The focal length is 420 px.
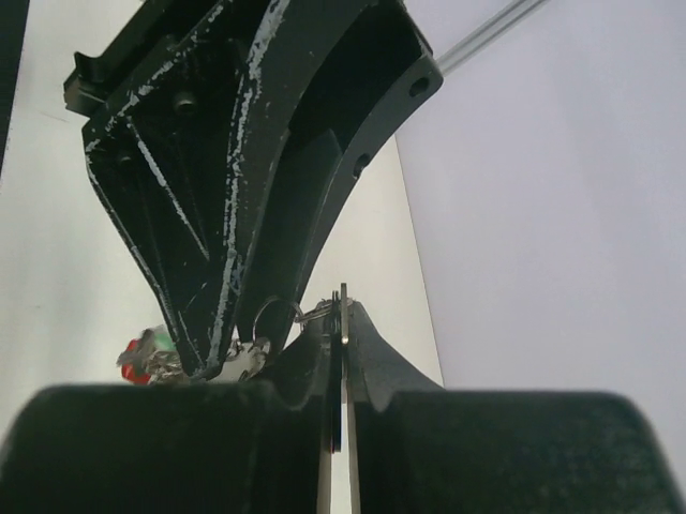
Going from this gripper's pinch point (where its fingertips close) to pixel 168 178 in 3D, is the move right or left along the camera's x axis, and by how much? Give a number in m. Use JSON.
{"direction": "left", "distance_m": 0.053}

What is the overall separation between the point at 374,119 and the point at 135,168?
0.083m

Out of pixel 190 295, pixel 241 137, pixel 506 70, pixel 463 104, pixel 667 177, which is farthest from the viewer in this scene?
pixel 463 104

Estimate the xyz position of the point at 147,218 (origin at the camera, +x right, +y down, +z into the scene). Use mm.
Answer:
(-66, -14, 139)

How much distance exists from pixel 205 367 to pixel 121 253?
41.1 cm

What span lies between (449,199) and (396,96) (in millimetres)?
750

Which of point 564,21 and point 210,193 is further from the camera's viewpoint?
point 564,21

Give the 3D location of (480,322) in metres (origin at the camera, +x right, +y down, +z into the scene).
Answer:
(0.253, 0.112, 0.774)

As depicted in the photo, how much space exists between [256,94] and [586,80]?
0.772 m

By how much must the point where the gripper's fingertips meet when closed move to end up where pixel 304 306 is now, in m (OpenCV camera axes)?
(-0.058, 0.050, 0.488)

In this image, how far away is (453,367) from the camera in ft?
2.629

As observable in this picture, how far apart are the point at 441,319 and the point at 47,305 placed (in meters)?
0.651

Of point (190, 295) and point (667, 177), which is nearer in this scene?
point (190, 295)

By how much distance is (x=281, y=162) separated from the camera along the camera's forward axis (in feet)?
0.464

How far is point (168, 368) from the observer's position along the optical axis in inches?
6.96

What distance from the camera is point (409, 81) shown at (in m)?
0.140

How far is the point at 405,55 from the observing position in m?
0.134

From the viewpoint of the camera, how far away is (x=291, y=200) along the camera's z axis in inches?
5.57

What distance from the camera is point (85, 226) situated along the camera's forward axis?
1.508ft

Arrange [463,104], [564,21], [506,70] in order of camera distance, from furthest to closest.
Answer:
[463,104] → [506,70] → [564,21]

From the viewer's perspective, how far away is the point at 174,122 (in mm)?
132

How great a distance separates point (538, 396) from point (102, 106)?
14.9cm

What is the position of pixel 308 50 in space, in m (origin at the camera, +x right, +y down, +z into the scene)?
(-0.009, -0.056, 0.109)

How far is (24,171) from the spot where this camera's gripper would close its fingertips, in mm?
456

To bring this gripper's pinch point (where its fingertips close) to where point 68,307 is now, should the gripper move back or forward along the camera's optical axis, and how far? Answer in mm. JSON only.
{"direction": "forward", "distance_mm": 273}

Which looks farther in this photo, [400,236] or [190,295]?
[400,236]

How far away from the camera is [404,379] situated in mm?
82
